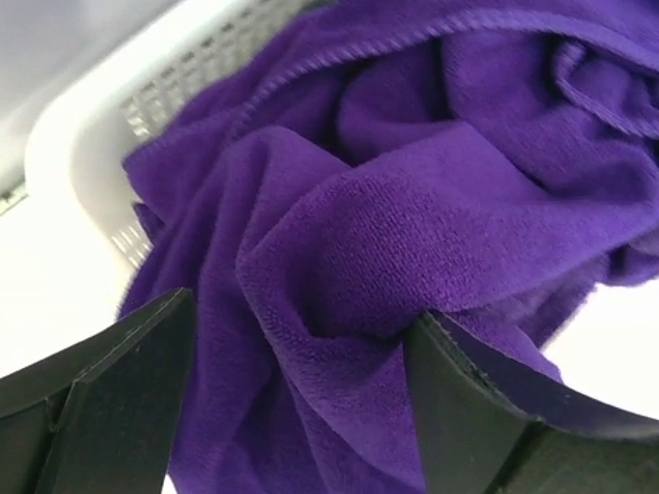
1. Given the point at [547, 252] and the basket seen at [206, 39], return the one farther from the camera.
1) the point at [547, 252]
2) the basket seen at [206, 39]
2) the basket seen at [206, 39]
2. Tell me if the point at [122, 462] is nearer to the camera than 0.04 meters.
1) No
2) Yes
1) No
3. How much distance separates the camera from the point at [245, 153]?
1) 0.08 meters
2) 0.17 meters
2) 0.17 meters
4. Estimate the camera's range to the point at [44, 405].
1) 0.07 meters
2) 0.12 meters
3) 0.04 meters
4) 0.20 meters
1) 0.07 meters
